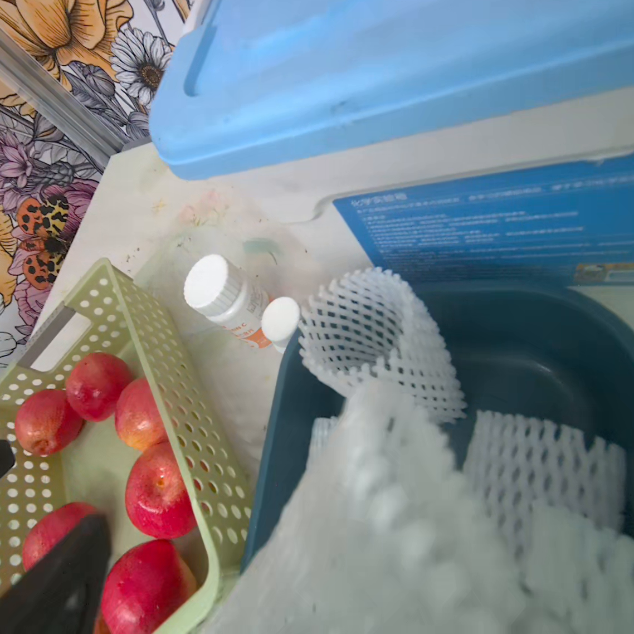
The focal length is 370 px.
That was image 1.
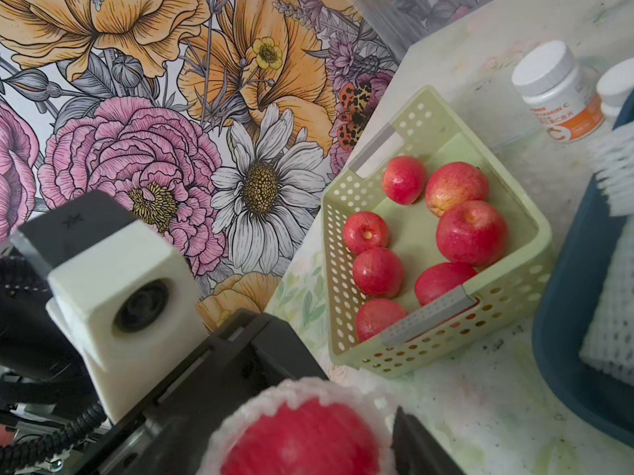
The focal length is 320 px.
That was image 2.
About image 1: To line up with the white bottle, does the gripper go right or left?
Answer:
left
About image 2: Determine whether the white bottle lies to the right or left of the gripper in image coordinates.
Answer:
right
